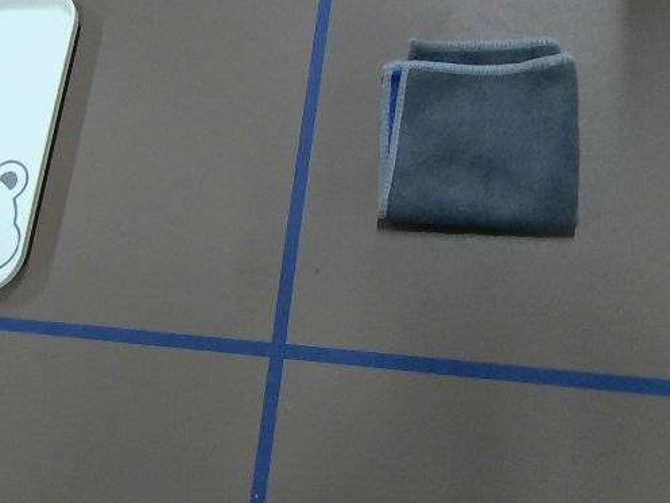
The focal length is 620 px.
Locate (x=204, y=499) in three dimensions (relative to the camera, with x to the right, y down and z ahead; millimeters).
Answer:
(-84, 160, 398)

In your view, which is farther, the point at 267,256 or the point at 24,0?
the point at 24,0

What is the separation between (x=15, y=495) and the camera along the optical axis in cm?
41.9

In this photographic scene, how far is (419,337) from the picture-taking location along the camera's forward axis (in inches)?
15.91

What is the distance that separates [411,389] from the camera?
0.397 metres

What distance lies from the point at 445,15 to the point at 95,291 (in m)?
0.328

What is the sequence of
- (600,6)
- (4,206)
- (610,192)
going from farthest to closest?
(4,206)
(600,6)
(610,192)

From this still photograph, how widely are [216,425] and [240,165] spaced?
18.6 centimetres

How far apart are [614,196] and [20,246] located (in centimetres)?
42.0

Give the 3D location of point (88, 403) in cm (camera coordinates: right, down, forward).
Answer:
(-17.3, 10.7, 42.8)

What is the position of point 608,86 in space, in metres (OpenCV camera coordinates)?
(0.183, -0.110, 0.428)

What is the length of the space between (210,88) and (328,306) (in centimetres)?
19.7

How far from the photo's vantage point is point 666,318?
15.11 inches

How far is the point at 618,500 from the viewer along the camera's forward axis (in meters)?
0.362

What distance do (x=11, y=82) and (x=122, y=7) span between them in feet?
0.371

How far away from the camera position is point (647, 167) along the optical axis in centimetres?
40.9

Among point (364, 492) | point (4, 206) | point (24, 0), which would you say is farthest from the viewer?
point (24, 0)

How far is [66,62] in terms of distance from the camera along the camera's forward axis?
503 mm

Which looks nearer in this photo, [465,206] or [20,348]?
[465,206]

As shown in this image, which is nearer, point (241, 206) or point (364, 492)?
point (364, 492)

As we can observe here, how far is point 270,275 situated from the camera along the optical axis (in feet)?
1.415

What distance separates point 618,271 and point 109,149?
1.225 ft

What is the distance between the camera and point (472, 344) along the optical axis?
0.398 m
